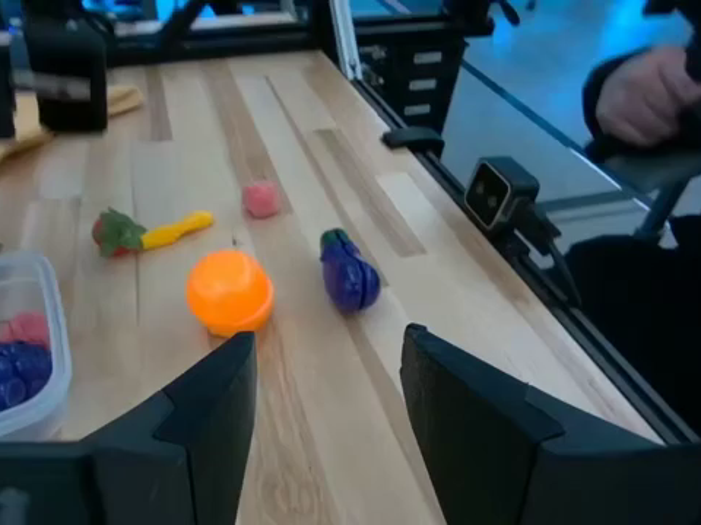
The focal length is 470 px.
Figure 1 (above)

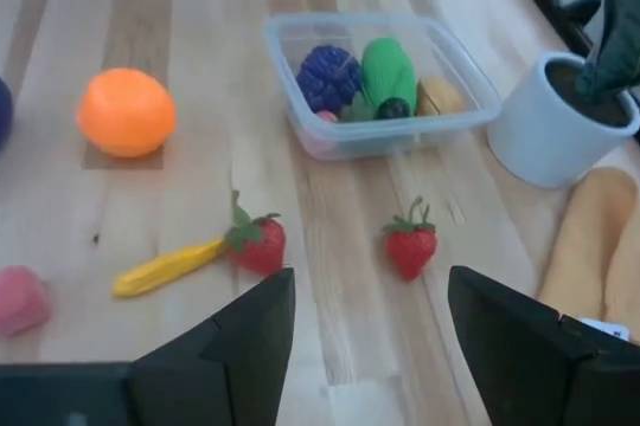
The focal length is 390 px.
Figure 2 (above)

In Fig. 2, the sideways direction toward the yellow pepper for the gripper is left.
